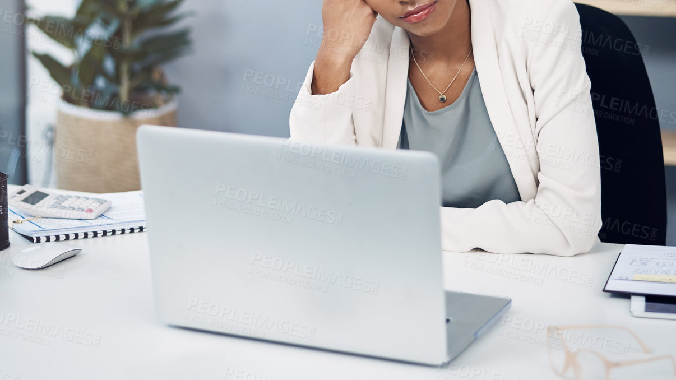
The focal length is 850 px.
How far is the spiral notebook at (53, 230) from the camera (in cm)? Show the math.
Endpoints: (10, 222), (144, 207)
Physical span ≈ 21.8 cm
Apparent span = sqrt((144 - 10)^2 + (222 - 207)^2) = 135 px
Depth = focal length * physical span / apparent span = 850 * 21.8 / 135 = 137.3 cm
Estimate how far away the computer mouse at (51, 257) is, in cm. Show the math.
Endpoints: (12, 261), (80, 248)
Physical span ≈ 9.9 cm
Apparent span = sqrt((80 - 12)^2 + (261 - 248)^2) = 69 px
Depth = focal length * physical span / apparent span = 850 * 9.9 / 69 = 122.0 cm
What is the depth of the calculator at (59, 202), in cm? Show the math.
Endpoints: (9, 195), (102, 213)
Physical span ≈ 16.1 cm
Apparent span = sqrt((102 - 9)^2 + (213 - 195)^2) = 95 px
Depth = focal length * physical span / apparent span = 850 * 16.1 / 95 = 144.1 cm
